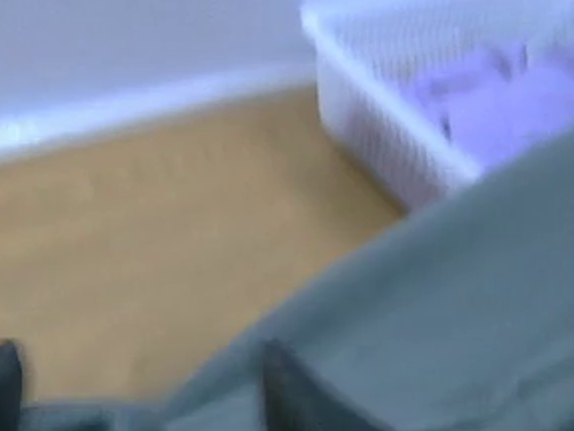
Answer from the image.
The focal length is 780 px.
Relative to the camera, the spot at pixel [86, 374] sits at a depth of four hundred eighty-nine millimetres.
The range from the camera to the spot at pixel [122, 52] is six hundred seventy-six millimetres.
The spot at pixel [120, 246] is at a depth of five hundred seventy-seven millimetres.
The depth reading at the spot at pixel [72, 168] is six hundred twenty-five millimetres.
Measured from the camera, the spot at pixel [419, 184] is six hundred thirty-one millimetres away.
